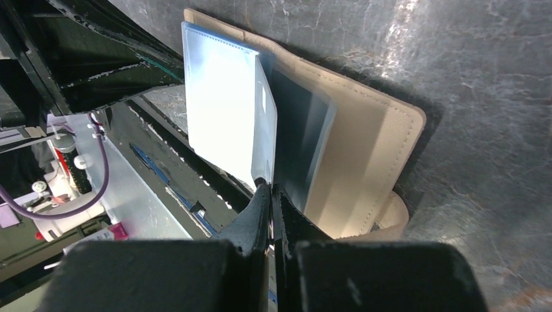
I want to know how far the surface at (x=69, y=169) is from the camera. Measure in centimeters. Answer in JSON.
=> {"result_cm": 83.3}
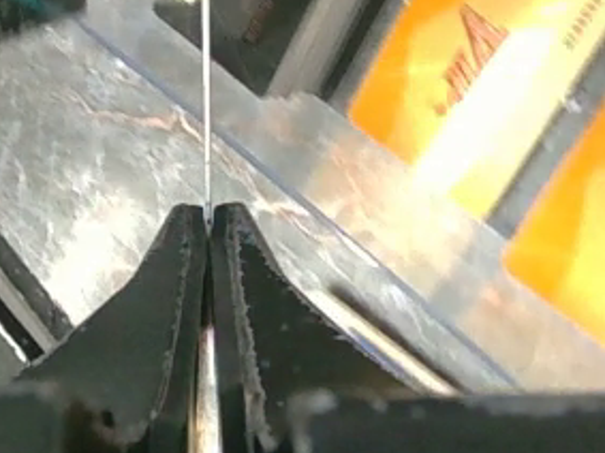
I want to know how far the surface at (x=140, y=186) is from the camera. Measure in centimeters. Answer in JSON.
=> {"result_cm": 35.5}
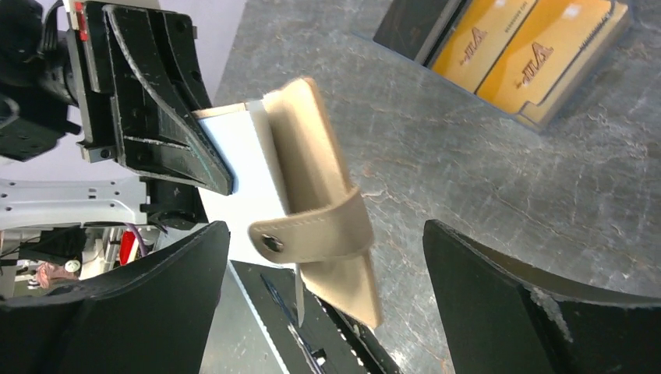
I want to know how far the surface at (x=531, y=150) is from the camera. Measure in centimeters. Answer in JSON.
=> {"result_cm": 26.1}
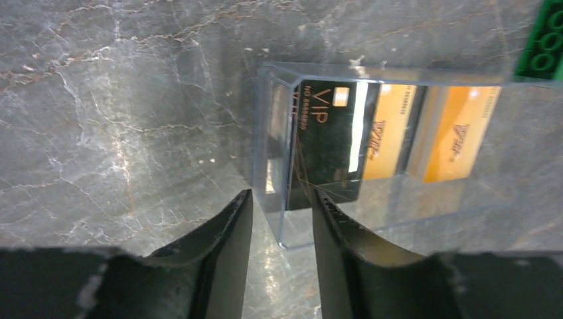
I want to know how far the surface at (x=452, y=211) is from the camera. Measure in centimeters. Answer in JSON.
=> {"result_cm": 30.9}
